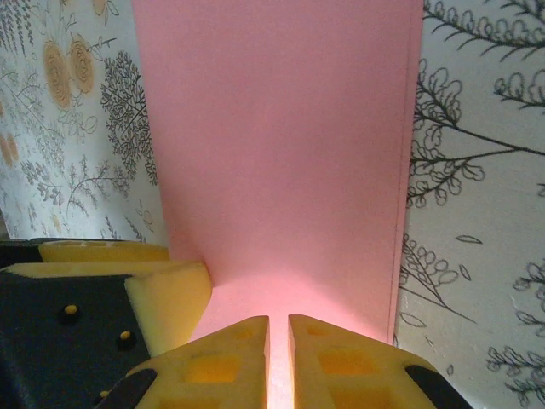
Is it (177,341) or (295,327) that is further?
(177,341)

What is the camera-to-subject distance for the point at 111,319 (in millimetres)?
95

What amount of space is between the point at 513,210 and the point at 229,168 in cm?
8.3

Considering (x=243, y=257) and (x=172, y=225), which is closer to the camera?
(x=243, y=257)

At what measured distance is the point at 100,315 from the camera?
0.09 metres

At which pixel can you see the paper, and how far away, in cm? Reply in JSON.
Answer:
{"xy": [281, 153], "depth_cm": 10.1}

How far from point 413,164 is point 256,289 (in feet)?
0.24

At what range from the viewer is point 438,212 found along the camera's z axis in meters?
0.07

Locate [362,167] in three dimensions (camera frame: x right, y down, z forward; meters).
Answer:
(0.022, -0.009, 0.085)

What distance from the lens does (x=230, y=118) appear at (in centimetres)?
11.1

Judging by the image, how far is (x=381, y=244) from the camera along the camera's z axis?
0.284 feet

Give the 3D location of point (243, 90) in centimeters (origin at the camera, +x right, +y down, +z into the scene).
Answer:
(-1.0, -3.6, 10.4)

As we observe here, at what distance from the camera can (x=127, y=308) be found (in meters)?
0.10

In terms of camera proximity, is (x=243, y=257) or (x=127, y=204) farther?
(x=127, y=204)

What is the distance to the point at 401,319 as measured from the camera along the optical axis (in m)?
0.09

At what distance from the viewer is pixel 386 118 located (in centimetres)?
7.7

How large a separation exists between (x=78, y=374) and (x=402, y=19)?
0.12m

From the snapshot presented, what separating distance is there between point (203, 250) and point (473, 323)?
0.326ft
